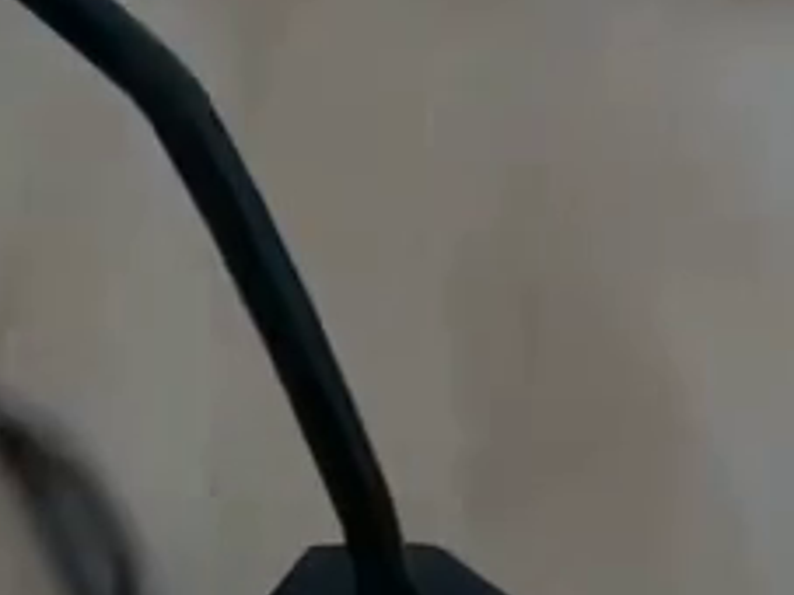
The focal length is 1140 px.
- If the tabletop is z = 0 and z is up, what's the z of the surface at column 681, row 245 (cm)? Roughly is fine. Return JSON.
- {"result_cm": 0}
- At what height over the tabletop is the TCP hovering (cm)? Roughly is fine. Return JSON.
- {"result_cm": 7}
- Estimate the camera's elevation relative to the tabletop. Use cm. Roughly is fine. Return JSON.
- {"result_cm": 16}
